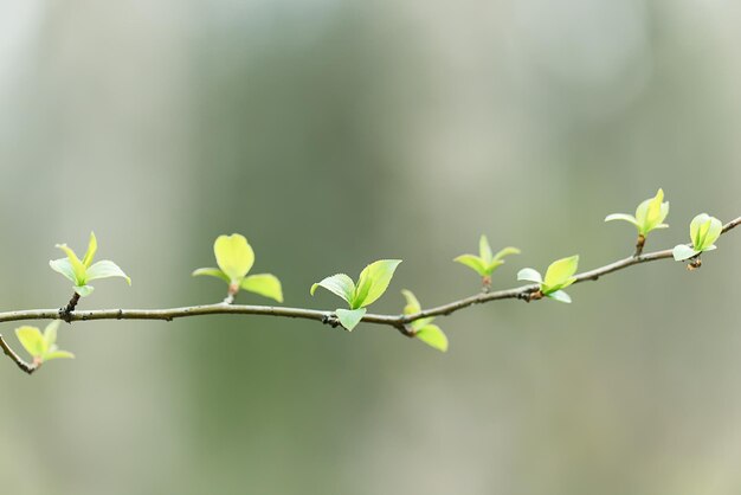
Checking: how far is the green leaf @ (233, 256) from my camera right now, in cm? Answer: Looks like 33.0 centimetres.
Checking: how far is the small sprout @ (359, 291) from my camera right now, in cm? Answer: Looks like 30.4 centimetres.
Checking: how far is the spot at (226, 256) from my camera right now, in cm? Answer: Looks like 32.9 centimetres.
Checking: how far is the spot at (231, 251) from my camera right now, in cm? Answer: Looks like 32.8 centimetres.
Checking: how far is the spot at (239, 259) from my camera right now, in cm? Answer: Looks like 33.1 centimetres.
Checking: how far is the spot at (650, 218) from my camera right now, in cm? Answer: Looks like 32.6 centimetres.
